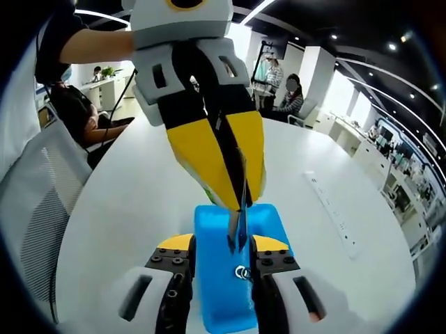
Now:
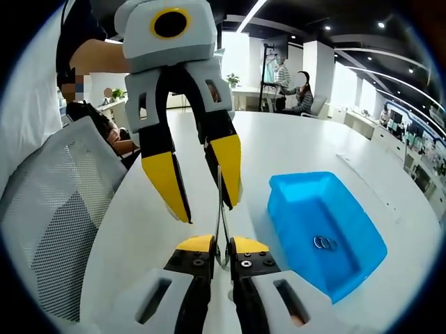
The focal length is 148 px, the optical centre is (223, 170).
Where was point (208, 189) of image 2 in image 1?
[151, 202]
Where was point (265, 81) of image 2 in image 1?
[256, 77]
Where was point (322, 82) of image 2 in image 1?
[316, 87]
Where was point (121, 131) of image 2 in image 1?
[101, 116]
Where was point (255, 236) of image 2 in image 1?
hidden
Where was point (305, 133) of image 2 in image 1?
[276, 143]
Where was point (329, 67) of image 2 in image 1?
[327, 73]
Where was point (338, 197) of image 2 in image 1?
[273, 233]
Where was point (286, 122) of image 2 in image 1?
hidden
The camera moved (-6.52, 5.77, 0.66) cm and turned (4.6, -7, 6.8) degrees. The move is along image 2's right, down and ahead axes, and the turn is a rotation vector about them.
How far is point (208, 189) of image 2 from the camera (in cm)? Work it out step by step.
In image 1: (151, 202)
Lens distortion: too large to triangulate
Estimated depth: about 23.7 cm
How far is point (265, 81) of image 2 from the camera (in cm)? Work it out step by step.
In image 1: (256, 77)
Lens distortion: too large to triangulate
Estimated depth: about 159.1 cm
